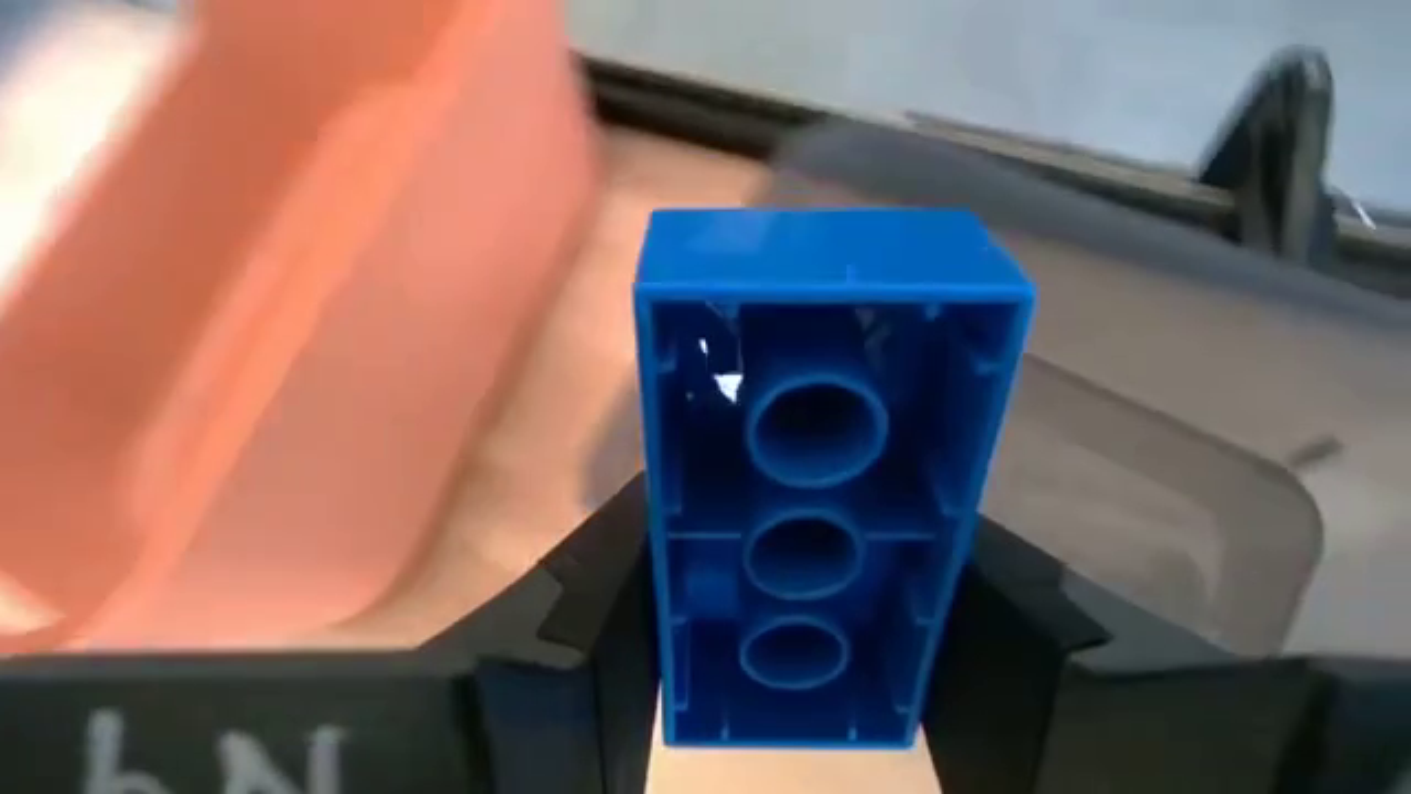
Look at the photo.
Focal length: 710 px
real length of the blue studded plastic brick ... 3 inches.
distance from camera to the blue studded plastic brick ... 3 inches.
